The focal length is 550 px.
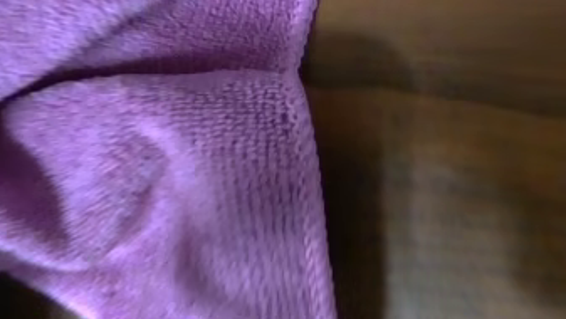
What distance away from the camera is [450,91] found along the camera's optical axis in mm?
118

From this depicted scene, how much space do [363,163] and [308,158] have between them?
1.8cm

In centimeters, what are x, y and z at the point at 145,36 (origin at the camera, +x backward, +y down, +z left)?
(-12.9, -2.9, 3.3)

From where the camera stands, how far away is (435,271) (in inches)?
4.73

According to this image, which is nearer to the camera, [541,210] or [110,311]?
[541,210]

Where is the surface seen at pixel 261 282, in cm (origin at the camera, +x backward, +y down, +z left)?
(-11.7, 2.7, 0.5)

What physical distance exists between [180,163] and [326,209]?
0.035 m

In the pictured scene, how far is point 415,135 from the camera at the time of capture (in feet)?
0.396

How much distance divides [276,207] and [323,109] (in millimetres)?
27

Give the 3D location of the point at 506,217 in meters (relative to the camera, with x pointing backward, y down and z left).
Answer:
(-0.115, 0.012, -0.046)

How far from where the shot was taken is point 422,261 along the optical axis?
121 mm

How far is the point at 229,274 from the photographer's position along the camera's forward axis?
11.8 centimetres

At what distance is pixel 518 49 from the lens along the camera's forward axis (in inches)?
4.47

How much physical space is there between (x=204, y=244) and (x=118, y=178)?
0.085ft

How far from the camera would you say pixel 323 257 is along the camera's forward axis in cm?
11.2

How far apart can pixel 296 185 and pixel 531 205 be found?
48mm

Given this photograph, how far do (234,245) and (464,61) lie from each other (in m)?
0.062

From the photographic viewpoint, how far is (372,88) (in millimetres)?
123

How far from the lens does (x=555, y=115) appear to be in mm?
112
